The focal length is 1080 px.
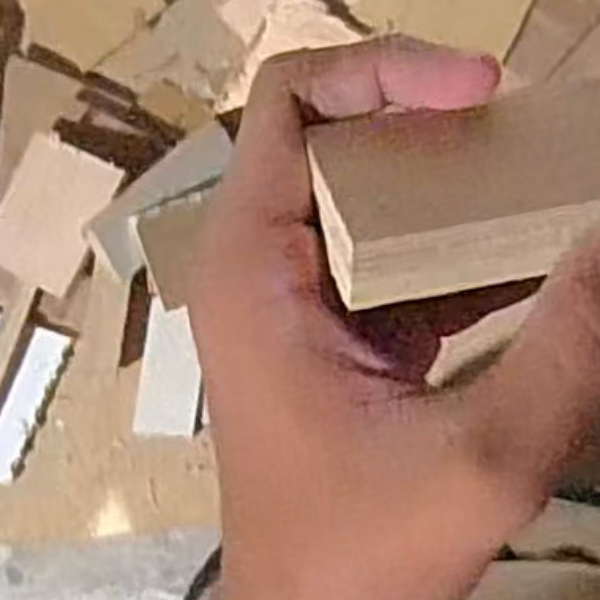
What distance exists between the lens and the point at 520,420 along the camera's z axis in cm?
20.9

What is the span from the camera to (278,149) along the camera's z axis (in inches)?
9.24

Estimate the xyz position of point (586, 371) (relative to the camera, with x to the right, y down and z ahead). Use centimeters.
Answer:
(5.3, 1.3, 21.0)

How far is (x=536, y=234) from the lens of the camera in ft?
0.719

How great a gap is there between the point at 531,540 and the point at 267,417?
263mm

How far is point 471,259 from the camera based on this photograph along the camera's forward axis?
0.718ft

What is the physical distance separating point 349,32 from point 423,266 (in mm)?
472

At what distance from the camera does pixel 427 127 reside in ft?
0.774

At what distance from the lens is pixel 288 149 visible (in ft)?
0.771

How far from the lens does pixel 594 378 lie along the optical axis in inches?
8.29

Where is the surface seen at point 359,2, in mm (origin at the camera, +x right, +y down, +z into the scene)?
(36, -183, 663)

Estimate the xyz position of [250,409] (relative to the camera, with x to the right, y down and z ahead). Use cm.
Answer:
(-1.1, 2.4, 23.4)

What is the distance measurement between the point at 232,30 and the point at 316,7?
54mm

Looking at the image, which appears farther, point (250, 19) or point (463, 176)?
point (250, 19)

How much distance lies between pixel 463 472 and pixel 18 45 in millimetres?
549

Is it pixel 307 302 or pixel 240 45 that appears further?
pixel 240 45

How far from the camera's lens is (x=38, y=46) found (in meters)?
0.676

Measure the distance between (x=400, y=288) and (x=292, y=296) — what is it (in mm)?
22

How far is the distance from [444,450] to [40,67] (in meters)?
0.535

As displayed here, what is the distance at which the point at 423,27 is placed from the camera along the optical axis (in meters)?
0.663
